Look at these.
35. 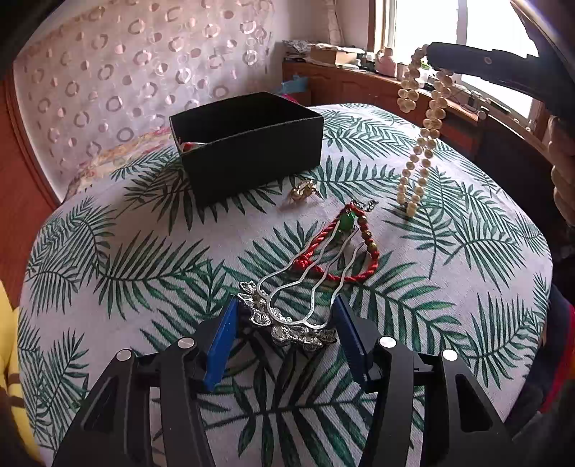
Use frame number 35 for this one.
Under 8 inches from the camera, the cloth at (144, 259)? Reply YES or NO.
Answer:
YES.
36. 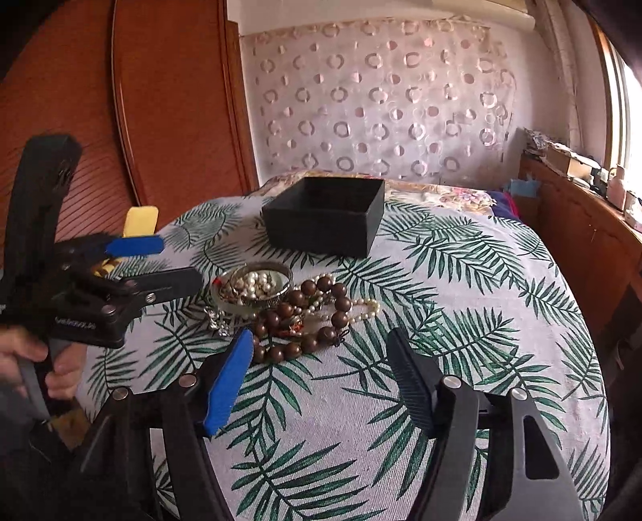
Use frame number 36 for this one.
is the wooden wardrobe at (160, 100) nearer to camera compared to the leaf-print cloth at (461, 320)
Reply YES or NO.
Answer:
NO.
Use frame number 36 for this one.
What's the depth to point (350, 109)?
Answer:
Approximately 68.5 inches.
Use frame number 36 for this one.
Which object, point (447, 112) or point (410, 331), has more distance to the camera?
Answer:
Point (447, 112).
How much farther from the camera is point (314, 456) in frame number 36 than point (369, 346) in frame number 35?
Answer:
1.8 inches.
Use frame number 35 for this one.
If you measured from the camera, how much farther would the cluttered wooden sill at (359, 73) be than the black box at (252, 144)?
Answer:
Approximately 37.4 inches.
